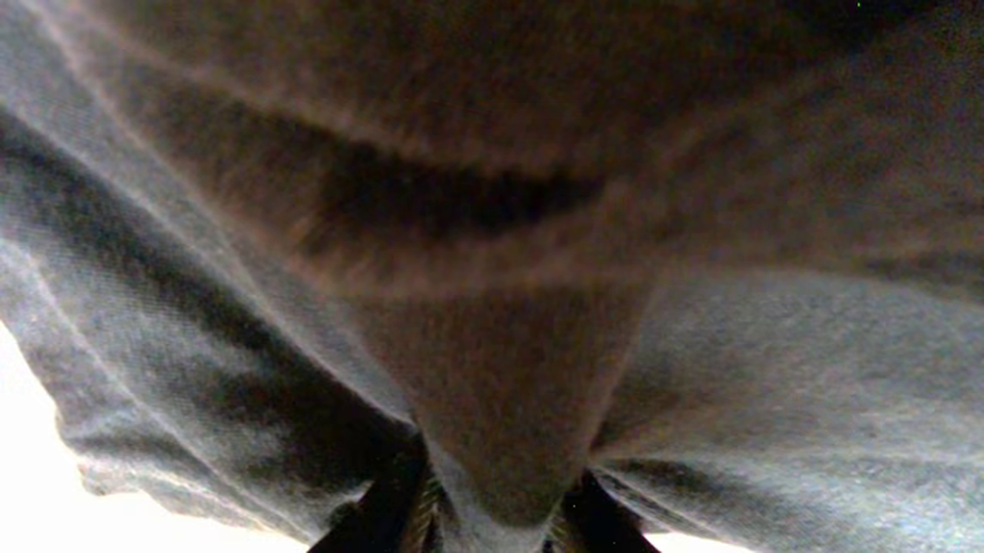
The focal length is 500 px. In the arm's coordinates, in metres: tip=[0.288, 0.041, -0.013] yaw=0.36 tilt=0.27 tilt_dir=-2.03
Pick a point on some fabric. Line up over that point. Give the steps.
Fabric: at (569, 235)
Spot straight below the gripper: (488, 453)
Error right in the image ≈ 0.010 m
Error up in the image ≈ 0.051 m
Image right, in the arm's axes = (cos(yaw), sin(yaw)) = (cos(0.36), sin(0.36)) = (0.936, 0.352)
Image up, in the arm's axes = (-sin(yaw), cos(yaw)) = (-0.352, 0.936)
Move = error right * image right + error up * image up = 0.010 * (0.936, 0.352) + 0.051 * (-0.352, 0.936) = (-0.009, 0.051) m
Target = tip + move = (0.288, 0.041) + (-0.009, 0.051) = (0.279, 0.092) m
Length of the move = sqrt((-0.009)^2 + 0.051^2) = 0.052 m
Lined up to begin with (within 0.02 m)? 0.052 >= 0.02, so no
